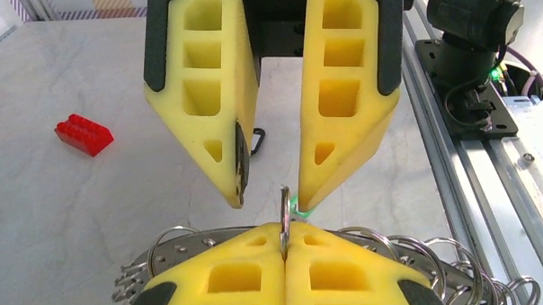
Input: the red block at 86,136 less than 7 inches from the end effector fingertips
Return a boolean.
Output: false
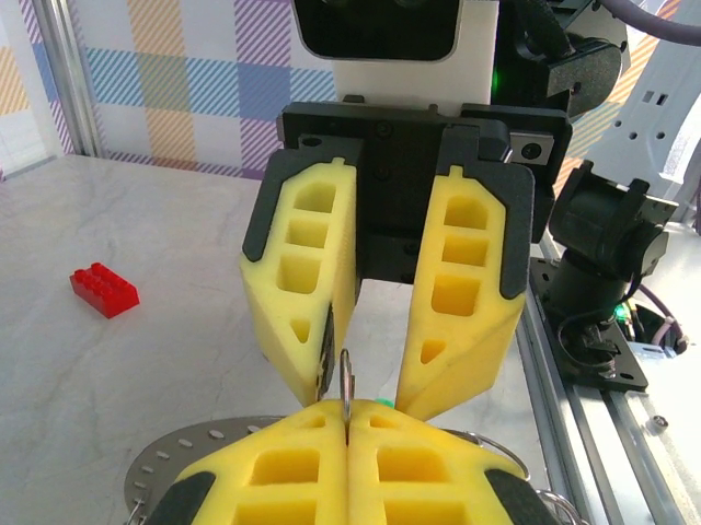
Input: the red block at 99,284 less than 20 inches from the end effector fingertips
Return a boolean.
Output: true
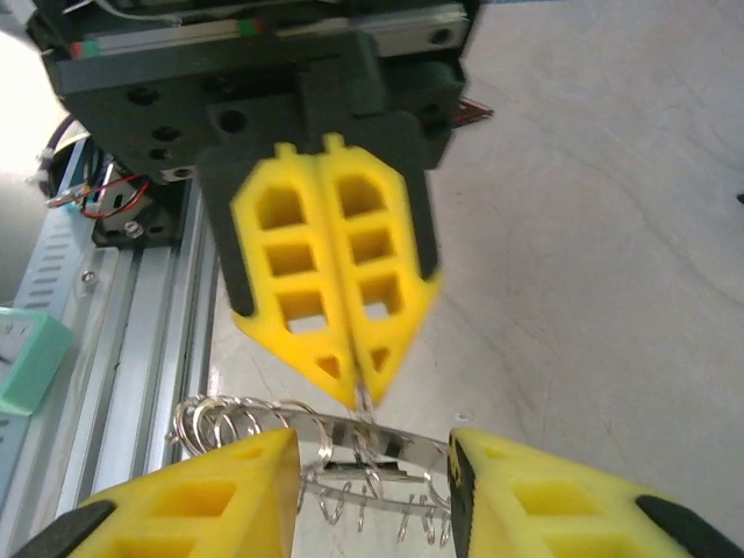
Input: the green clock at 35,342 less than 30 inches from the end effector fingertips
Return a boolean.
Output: true
